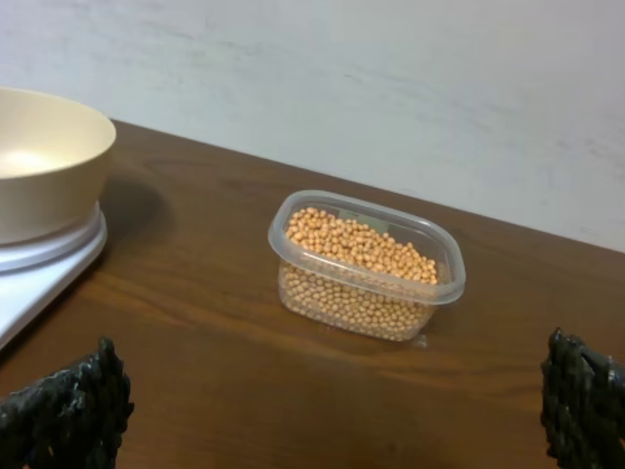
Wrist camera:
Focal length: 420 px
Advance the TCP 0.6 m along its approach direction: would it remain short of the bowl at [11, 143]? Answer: no
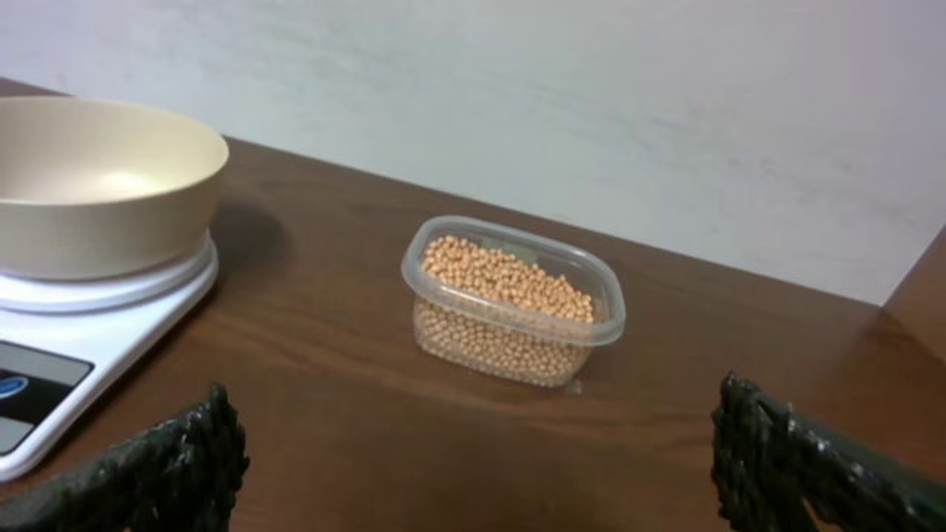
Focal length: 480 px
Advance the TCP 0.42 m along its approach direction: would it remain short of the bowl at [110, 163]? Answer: no
